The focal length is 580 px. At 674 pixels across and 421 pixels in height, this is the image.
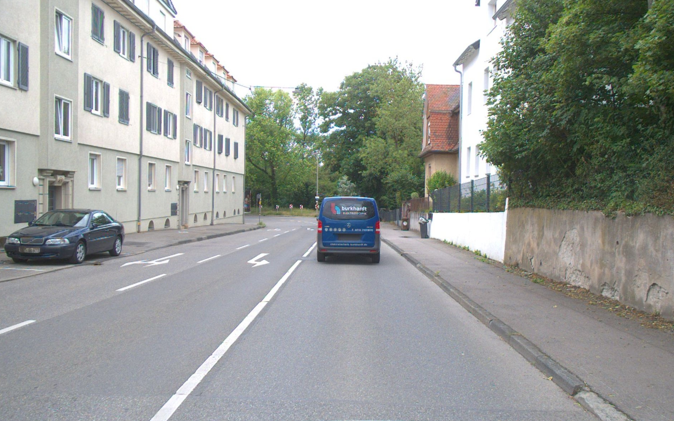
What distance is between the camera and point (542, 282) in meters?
11.9

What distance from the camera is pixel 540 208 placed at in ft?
44.4

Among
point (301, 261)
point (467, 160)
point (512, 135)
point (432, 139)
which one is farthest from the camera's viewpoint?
point (432, 139)

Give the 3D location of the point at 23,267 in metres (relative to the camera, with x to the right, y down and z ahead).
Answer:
(-8.00, 1.39, 14.80)

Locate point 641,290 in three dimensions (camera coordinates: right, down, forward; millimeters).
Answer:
(4672, 1178, 8805)

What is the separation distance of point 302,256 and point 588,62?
1108 centimetres

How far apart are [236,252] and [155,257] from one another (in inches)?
109

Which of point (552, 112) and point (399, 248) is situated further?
point (399, 248)

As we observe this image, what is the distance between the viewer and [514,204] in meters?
15.6

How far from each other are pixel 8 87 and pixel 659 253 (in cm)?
1808

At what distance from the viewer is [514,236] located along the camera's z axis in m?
15.5

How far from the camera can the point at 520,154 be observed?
41.4 ft

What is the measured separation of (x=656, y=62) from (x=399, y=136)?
47.2m

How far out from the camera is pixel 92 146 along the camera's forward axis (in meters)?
23.6

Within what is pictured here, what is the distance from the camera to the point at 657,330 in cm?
726

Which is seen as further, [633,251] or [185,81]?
[185,81]

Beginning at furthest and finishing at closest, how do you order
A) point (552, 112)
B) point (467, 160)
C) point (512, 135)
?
1. point (467, 160)
2. point (512, 135)
3. point (552, 112)

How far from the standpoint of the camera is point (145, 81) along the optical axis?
29376 millimetres

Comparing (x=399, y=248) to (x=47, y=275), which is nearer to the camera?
(x=47, y=275)

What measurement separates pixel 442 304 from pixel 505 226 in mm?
7405

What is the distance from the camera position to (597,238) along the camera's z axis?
1043cm

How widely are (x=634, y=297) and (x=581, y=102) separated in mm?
3445

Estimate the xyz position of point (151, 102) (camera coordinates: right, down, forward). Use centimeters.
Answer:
(-977, -543, 3050)
